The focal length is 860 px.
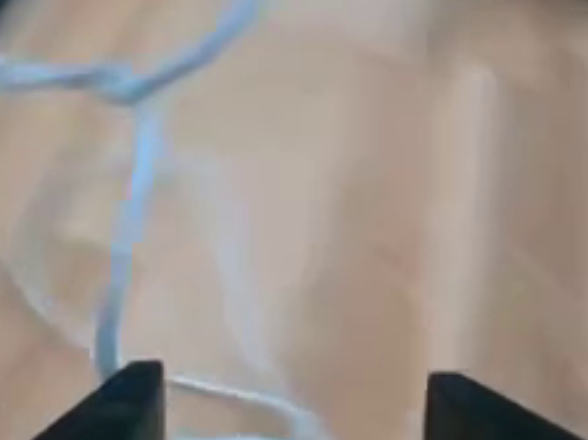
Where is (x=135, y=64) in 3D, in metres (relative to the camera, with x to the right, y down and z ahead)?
(-0.063, -0.061, 0.335)

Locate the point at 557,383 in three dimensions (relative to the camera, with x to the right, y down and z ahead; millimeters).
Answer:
(90, 56, 299)

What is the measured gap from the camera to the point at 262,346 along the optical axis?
0.888 ft

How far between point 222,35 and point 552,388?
0.191 metres

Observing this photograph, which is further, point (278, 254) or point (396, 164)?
point (396, 164)

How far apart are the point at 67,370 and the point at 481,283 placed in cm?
15.4

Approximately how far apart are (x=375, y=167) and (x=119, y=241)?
111mm

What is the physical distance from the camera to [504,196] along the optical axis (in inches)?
13.87

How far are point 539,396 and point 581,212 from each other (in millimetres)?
98

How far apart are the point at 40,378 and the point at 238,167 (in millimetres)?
113

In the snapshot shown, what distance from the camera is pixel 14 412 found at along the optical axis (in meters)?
0.231

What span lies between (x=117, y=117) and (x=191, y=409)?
0.393ft

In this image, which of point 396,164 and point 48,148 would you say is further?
point 396,164

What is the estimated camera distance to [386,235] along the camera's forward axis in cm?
31.8

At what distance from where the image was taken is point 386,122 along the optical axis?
1.177ft

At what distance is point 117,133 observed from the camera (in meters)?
0.309

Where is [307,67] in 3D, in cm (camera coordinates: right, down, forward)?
(0.5, -6.4, 36.6)

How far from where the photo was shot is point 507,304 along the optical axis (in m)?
0.315

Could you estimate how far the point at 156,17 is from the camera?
1.174ft

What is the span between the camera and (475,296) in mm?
312
